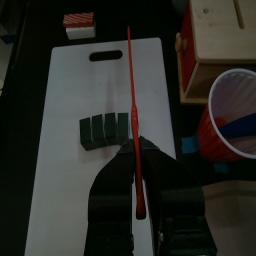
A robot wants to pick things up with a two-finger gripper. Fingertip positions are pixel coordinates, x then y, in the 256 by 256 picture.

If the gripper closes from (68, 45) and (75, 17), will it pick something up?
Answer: Yes

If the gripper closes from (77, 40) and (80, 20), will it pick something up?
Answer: Yes

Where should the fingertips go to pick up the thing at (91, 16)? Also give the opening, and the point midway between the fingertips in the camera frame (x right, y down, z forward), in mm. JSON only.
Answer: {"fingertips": [[63, 31], [98, 30]], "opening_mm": 89, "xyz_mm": [-124, -188, 400]}

